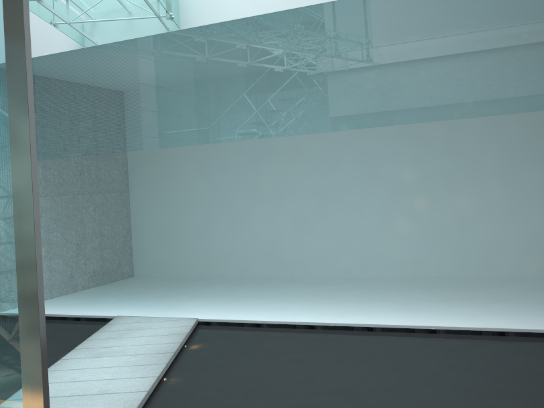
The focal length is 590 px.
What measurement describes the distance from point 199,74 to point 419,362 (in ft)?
10.1

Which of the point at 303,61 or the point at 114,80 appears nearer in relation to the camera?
the point at 303,61

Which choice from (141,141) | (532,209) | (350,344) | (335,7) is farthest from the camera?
(532,209)

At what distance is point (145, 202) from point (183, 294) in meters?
2.08

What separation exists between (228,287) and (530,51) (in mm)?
4294

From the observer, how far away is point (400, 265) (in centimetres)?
701

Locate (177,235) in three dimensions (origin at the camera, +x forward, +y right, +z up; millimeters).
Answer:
(8239, -1303, -429)

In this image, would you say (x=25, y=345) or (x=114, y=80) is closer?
(x=25, y=345)

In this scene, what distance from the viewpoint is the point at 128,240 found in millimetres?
8480

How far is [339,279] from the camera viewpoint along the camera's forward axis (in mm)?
7094

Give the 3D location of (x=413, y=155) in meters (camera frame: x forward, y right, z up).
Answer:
(6.87, 1.65, 0.57)

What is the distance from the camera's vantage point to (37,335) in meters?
2.13

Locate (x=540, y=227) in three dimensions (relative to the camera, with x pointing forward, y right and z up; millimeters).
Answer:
(6363, 2898, -252)

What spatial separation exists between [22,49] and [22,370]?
1146 millimetres

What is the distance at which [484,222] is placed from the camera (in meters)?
6.59

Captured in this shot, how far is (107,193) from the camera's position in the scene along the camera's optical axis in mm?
8104

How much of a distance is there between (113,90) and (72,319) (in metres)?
2.32

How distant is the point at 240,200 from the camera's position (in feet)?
25.7

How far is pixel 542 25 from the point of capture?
418 cm

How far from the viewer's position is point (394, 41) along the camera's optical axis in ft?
15.1

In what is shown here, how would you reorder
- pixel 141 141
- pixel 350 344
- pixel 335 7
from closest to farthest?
pixel 350 344
pixel 335 7
pixel 141 141

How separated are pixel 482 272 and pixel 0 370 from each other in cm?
553

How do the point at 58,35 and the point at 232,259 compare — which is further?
the point at 232,259
